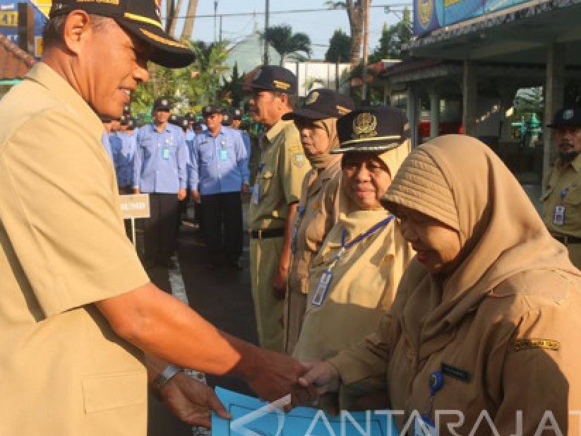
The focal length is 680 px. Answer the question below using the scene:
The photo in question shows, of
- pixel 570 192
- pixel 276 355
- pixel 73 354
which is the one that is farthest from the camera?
pixel 570 192

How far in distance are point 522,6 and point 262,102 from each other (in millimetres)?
6367

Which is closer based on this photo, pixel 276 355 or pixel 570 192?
pixel 276 355

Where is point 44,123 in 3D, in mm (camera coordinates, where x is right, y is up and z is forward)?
(-564, 217, 1537)

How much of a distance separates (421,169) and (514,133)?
18653 mm

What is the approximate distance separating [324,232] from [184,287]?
4.84 metres

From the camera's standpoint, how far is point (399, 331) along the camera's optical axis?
89.2 inches

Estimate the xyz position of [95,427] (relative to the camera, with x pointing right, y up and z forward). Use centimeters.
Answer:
(-46, -50, 161)

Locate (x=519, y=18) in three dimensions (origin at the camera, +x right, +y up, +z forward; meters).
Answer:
(3.33, 2.90, 9.97)

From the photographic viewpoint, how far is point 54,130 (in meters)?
1.54

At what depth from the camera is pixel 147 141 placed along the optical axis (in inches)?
370

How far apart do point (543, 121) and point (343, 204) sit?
33.5ft

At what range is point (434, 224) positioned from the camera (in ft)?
6.17

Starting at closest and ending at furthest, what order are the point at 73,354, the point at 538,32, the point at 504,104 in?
the point at 73,354 < the point at 538,32 < the point at 504,104

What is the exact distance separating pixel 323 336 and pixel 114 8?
59.6 inches

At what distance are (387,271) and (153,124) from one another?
7432mm

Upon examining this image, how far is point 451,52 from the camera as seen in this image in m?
13.9

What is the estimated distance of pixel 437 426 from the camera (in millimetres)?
1858

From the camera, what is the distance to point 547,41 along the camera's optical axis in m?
11.7

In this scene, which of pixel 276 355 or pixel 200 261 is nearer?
pixel 276 355

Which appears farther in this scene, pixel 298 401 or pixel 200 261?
pixel 200 261

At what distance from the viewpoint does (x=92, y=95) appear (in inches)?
70.0

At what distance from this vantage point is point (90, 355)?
5.27 ft
